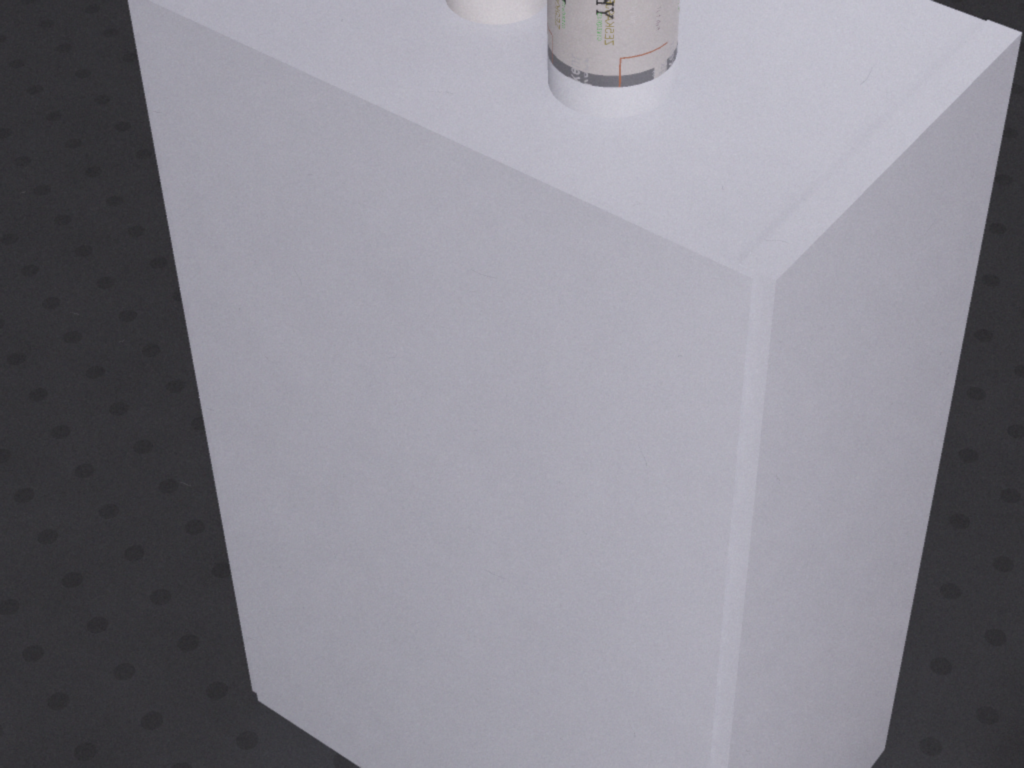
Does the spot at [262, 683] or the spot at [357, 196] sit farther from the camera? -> The spot at [262, 683].
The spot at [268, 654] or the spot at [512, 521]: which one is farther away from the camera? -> The spot at [268, 654].
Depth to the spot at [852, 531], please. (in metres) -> 0.951 meters.
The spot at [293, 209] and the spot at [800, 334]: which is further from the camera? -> The spot at [293, 209].
